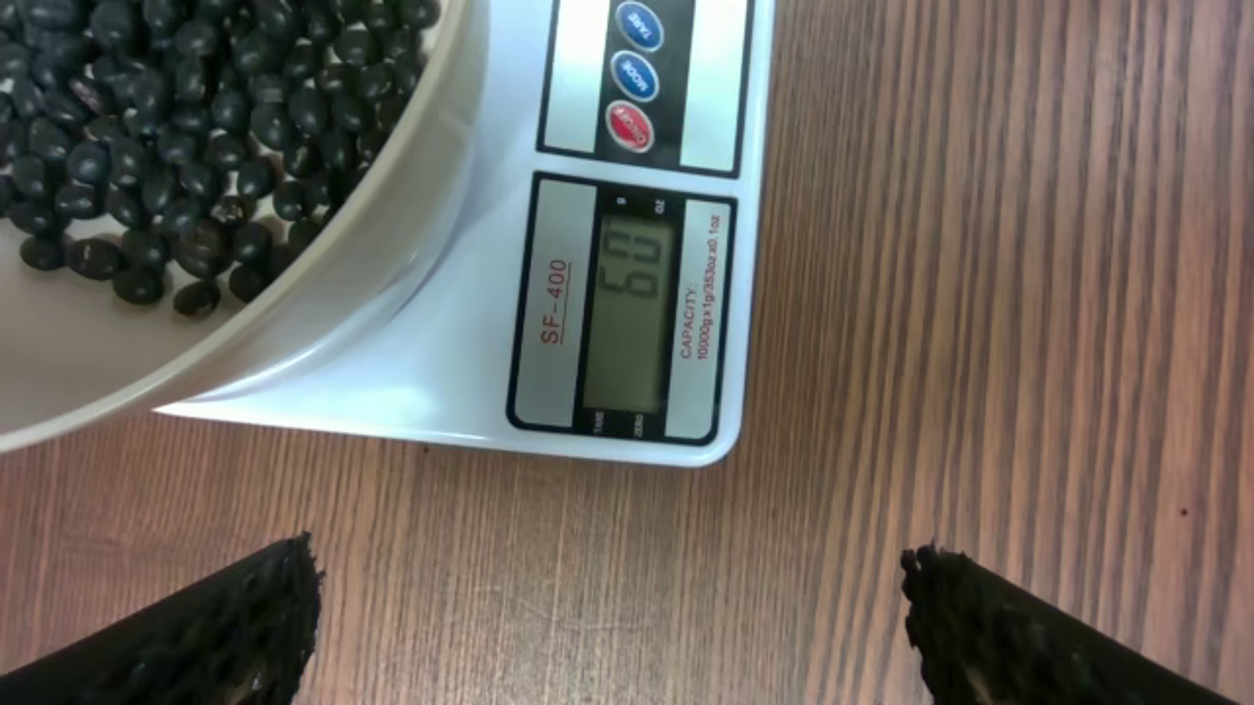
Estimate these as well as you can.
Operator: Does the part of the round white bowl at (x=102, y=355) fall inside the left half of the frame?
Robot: Yes.
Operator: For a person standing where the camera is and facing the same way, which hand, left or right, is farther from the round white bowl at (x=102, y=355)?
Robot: Right.
